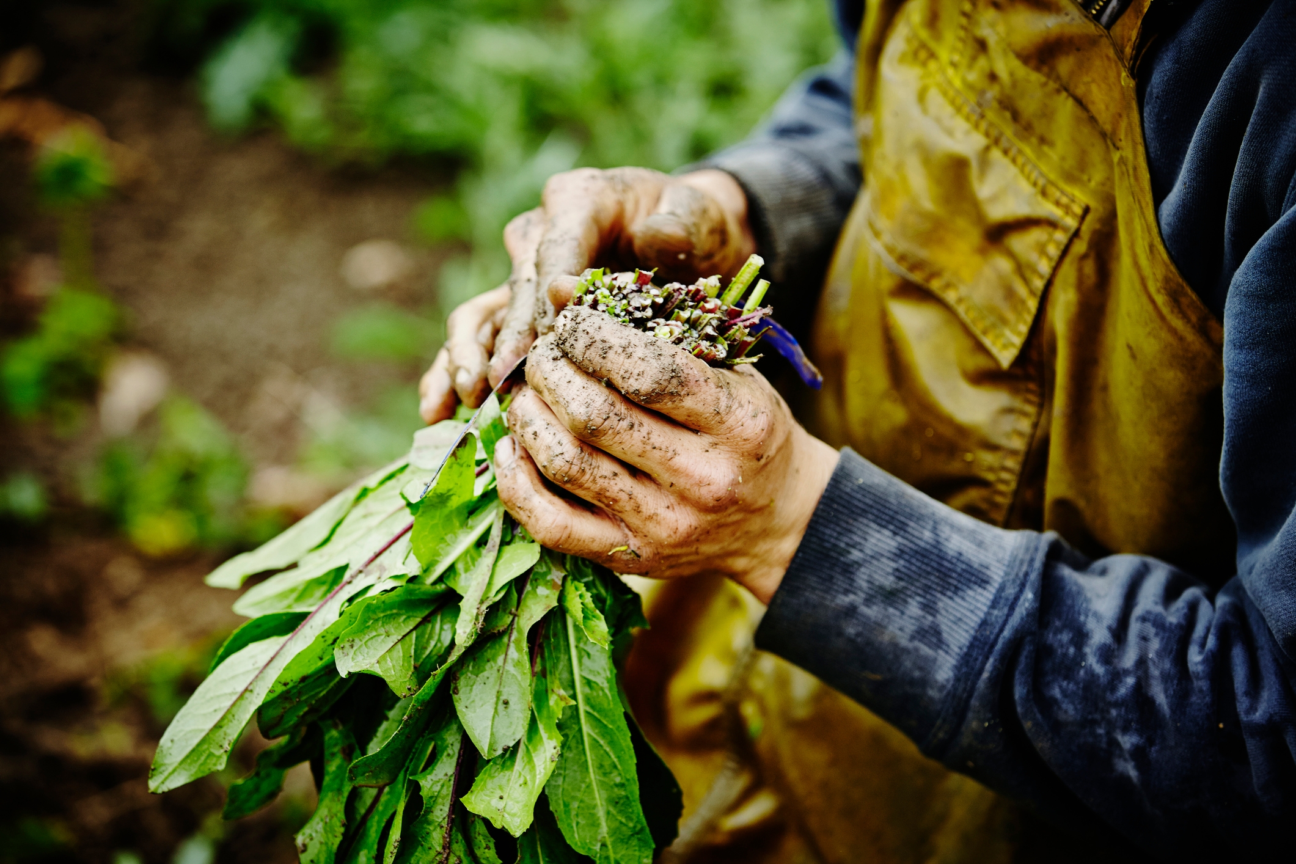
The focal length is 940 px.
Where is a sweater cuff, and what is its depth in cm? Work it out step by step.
Pixel: (896, 599)
Endpoints: (841, 454), (950, 731)
Apparent size = √((950 - 841)² + (731 - 454)²) = 298 px
True size ≈ 11.7 cm
Depth = focal length × true size / apparent size = 940 × 11.7 / 298 = 36.9 cm
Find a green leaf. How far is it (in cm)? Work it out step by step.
Pixel: (234, 697)
Endpoints: (149, 787), (359, 570)
Apparent size = √((359 - 149)² + (787 - 570)²) = 302 px
True size ≈ 11.8 cm
Depth = focal length × true size / apparent size = 940 × 11.8 / 302 = 36.7 cm
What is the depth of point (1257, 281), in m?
0.294
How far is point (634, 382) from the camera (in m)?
0.310
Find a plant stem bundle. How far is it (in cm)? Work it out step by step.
Pixel: (686, 310)
Endpoints: (577, 289), (768, 325)
Apparent size = √((768 - 577)² + (325 - 289)²) = 194 px
True size ≈ 7.4 cm
Depth = focal length × true size / apparent size = 940 × 7.4 / 194 = 35.9 cm
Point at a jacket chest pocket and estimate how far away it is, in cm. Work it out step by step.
Pixel: (962, 201)
Endpoints: (889, 40), (1026, 336)
Apparent size = √((1026 - 889)² + (336 - 40)²) = 326 px
True size ≈ 14.0 cm
Depth = focal length × true size / apparent size = 940 × 14.0 / 326 = 40.4 cm
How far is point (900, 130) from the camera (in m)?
0.423
